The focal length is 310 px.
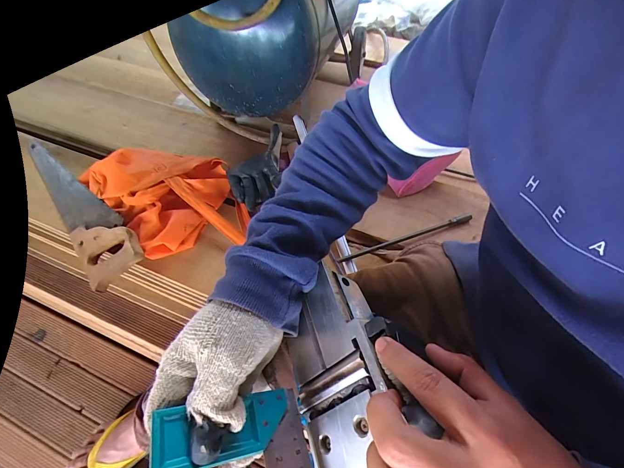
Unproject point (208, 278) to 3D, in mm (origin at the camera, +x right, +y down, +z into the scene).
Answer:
(-183, 79, 549)

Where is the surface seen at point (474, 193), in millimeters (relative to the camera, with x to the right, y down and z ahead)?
(334, -83, 644)

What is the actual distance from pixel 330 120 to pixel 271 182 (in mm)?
307

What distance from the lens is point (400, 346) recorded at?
0.689 ft

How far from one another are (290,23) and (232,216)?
381 mm

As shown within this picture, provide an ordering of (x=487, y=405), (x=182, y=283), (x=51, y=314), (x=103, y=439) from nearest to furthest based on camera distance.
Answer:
1. (x=487, y=405)
2. (x=182, y=283)
3. (x=103, y=439)
4. (x=51, y=314)

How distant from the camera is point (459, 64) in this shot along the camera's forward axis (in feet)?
0.790

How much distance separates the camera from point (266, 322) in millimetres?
247

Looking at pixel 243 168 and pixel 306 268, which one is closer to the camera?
pixel 306 268

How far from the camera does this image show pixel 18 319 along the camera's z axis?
0.810m

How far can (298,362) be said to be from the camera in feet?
0.957

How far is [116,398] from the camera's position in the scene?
69.7cm

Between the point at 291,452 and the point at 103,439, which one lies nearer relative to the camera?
the point at 291,452

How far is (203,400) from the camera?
211 millimetres

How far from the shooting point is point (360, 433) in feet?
0.716

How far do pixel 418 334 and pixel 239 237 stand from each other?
1.198ft

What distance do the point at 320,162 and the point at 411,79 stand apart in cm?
10.8

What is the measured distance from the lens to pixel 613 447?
0.638 feet

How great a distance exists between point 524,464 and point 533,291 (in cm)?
12.3

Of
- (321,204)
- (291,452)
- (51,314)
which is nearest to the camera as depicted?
(291,452)

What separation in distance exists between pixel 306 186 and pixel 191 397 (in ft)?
0.652

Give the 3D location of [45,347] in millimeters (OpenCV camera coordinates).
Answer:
(-664, 284, 771)

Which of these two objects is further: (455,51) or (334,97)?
(334,97)
